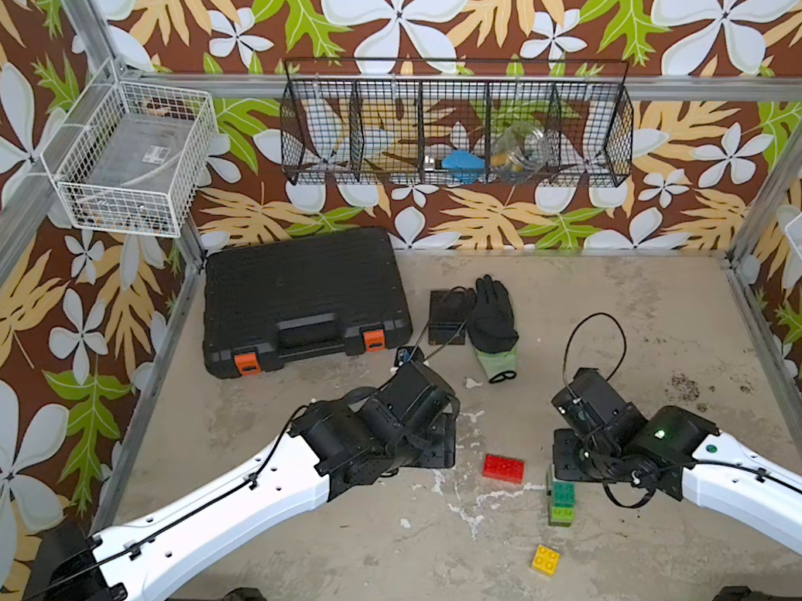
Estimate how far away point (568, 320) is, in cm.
111.2
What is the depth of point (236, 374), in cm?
101.2
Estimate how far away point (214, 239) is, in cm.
123.4
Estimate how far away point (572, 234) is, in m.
1.234
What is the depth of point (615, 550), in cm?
84.8
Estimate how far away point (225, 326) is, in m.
1.014
